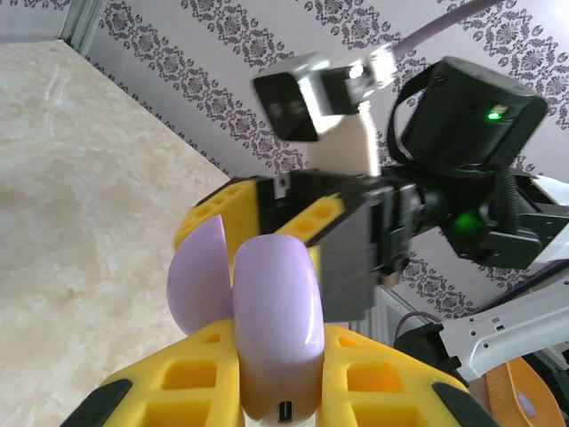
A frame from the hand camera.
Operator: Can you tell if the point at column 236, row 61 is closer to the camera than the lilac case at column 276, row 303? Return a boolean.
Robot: false
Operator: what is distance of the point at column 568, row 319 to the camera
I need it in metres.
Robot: 0.373 metres
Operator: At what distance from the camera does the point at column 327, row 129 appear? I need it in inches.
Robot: 7.3 inches
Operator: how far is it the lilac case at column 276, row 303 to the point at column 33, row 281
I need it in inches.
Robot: 13.6 inches
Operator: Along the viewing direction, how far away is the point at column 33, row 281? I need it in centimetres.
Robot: 32.7 centimetres
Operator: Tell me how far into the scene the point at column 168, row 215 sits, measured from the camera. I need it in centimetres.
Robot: 50.0 centimetres
